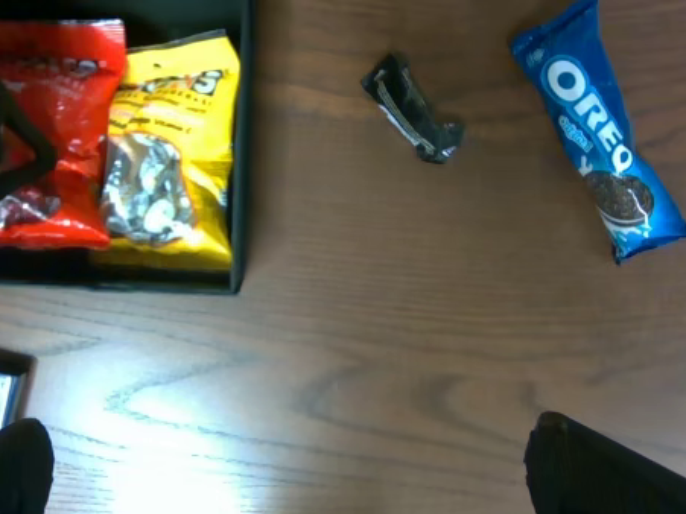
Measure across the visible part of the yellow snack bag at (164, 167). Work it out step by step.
Real span ≈ 13.8 cm
Opposite edges: (160, 266), (171, 43)
Span in the image = √((171 - 160)² + (266 - 43)²) = 223 px
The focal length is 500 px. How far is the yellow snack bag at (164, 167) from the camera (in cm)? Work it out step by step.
Distance from the camera = focal length × real span / span in the image = 500 × 13.8 / 223 = 30.9 cm
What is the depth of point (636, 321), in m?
0.38
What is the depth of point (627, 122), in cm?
33.6
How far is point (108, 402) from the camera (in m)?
0.36
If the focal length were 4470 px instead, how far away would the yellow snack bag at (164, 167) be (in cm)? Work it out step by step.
Distance from the camera = focal length × real span / span in the image = 4470 × 13.8 / 223 = 276.6 cm
